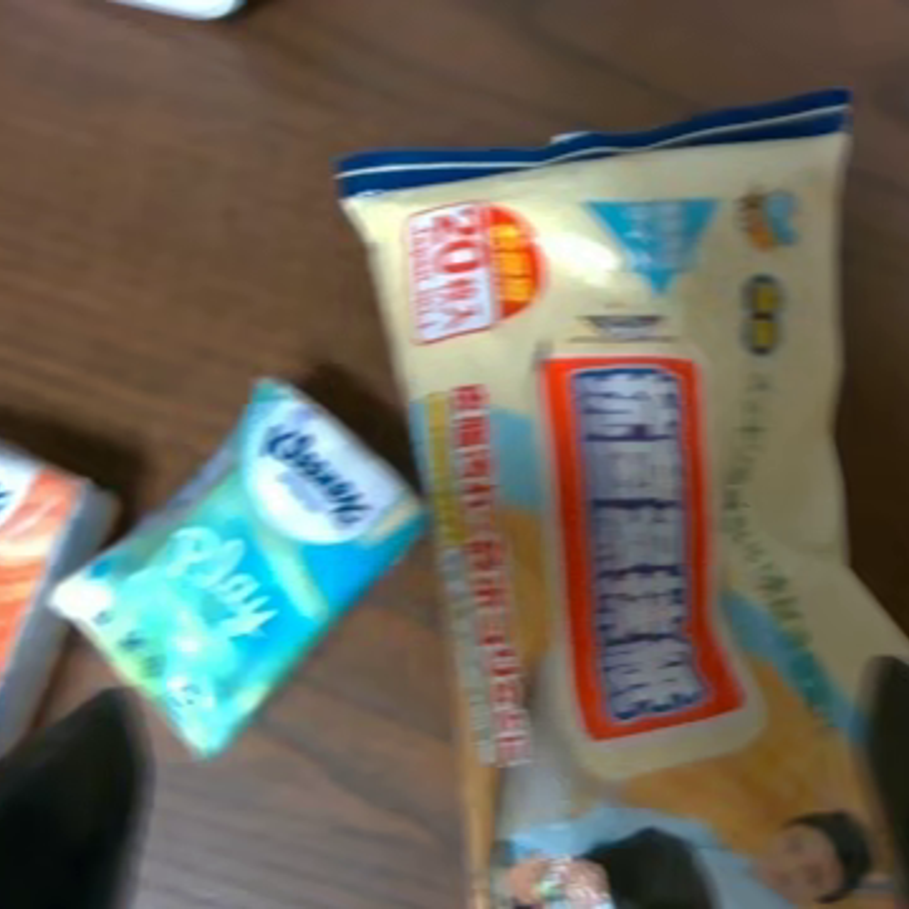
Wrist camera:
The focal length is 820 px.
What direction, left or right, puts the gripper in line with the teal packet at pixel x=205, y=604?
left
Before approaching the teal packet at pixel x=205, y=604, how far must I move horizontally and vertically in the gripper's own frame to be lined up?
6.0 cm left and 3.2 cm down
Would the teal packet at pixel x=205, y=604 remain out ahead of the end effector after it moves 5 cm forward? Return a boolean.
true
